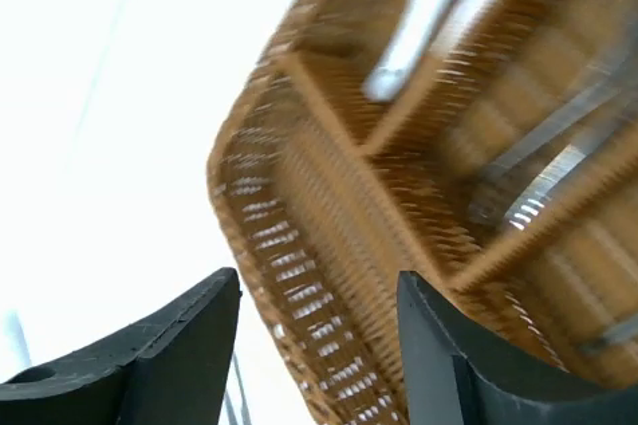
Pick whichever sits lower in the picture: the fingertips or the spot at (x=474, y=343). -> the spot at (x=474, y=343)
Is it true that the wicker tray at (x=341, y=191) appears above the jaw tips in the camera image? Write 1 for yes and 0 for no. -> 1
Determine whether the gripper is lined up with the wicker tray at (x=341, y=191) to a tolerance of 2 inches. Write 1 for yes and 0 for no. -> 0
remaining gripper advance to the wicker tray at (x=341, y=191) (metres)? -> 0.164 metres
